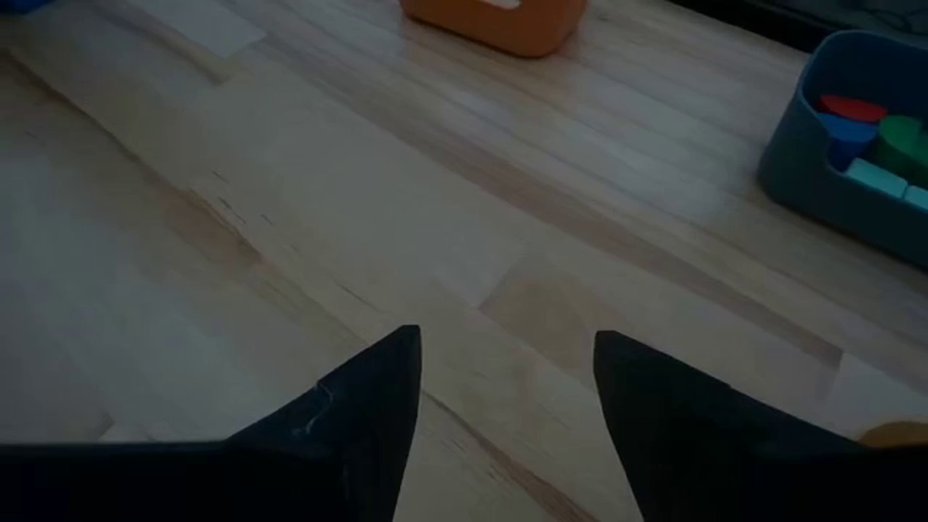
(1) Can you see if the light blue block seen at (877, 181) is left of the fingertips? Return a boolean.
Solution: false
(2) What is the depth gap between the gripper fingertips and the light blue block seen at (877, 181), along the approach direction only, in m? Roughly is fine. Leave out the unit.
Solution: 0.16
